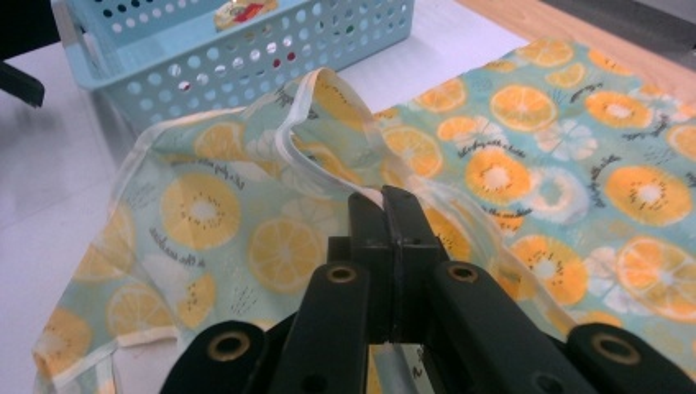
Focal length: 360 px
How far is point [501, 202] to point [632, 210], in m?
0.081 m

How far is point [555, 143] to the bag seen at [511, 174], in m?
0.047 m

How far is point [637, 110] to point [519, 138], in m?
0.095 m

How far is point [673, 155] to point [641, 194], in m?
0.044 m

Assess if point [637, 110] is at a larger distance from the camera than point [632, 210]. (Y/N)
Y

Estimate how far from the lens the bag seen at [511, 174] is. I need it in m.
0.256 m

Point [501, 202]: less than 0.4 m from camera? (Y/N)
Y

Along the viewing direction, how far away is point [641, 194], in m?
0.234 m

